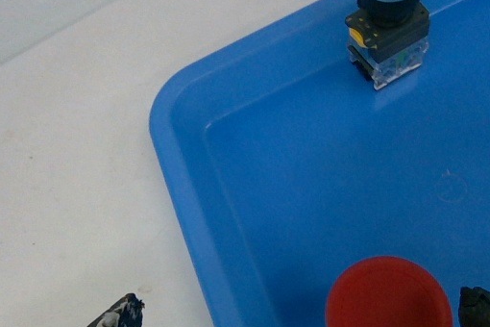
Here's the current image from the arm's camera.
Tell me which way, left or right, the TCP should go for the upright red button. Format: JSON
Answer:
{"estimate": "right"}
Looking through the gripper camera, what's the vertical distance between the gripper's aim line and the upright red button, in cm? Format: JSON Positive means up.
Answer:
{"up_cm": -1.4}
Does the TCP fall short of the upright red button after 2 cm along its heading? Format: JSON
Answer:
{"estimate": false}
